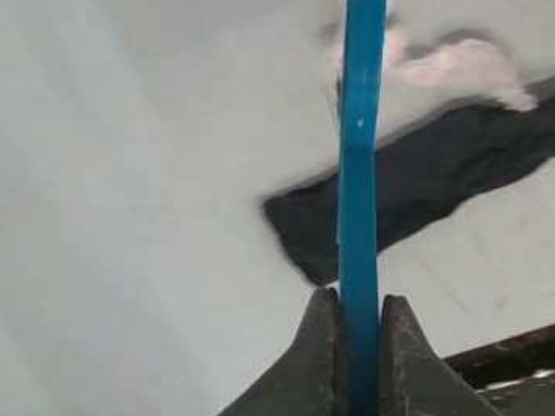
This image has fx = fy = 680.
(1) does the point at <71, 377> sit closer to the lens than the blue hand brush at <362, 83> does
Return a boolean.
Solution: false
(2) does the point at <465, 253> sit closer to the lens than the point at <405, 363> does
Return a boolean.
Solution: false
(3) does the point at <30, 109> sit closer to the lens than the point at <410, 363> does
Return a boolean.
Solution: false
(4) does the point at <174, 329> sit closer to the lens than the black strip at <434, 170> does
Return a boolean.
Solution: false
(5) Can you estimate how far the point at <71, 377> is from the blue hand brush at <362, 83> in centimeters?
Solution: 32.6 centimetres
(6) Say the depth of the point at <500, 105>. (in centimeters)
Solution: 32.3 centimetres
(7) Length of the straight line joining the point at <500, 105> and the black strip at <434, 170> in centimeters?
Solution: 4.6 centimetres
